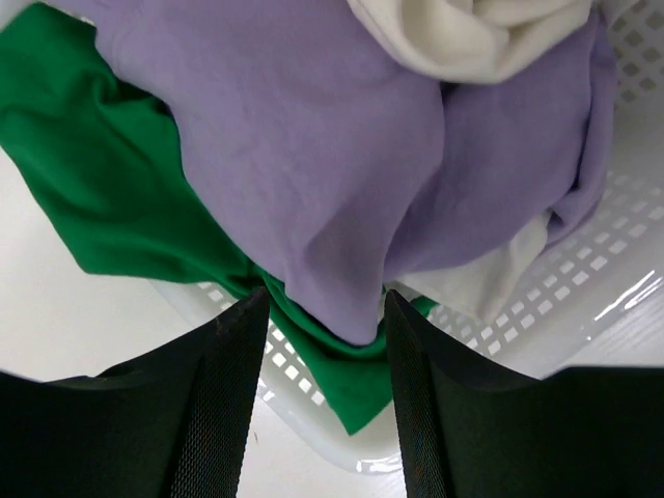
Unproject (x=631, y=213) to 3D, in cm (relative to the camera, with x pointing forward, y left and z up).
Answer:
(18.3, -13.2, 1.5)

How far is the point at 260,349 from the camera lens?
0.466 ft

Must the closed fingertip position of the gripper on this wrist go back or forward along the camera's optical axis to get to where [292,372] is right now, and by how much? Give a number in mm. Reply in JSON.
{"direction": "forward", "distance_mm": 76}

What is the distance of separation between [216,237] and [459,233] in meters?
0.132

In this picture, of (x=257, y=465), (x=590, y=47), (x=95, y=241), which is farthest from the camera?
(x=257, y=465)

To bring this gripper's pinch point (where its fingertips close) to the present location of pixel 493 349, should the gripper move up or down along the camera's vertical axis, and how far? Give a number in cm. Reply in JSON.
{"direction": "down", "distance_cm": 3.1}

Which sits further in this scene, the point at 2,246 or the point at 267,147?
the point at 2,246

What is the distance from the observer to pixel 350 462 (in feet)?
0.697

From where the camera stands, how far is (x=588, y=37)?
0.514 feet

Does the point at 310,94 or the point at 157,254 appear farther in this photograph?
the point at 157,254

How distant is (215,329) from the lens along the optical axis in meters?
0.105

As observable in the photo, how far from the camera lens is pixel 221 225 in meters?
0.209

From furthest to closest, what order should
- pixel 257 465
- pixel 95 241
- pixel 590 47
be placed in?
pixel 257 465 → pixel 95 241 → pixel 590 47

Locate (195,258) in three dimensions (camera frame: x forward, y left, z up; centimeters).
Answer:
(21.6, 7.7, -0.7)

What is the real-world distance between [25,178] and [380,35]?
0.225m

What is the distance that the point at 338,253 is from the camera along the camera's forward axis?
165 mm

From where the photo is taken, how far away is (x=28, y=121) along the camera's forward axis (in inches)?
9.10

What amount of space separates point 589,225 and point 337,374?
0.477 feet

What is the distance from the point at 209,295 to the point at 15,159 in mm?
142

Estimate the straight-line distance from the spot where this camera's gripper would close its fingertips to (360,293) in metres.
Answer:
0.024

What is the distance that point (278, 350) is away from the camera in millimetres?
231

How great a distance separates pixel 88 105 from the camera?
0.240 m

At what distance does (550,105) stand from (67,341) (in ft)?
1.436

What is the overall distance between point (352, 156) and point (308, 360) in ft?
0.363

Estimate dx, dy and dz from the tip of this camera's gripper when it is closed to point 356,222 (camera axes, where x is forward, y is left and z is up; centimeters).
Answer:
(1.4, -1.2, 2.8)

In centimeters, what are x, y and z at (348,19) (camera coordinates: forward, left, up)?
(16.3, -0.3, 9.2)

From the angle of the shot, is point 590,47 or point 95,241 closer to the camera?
point 590,47
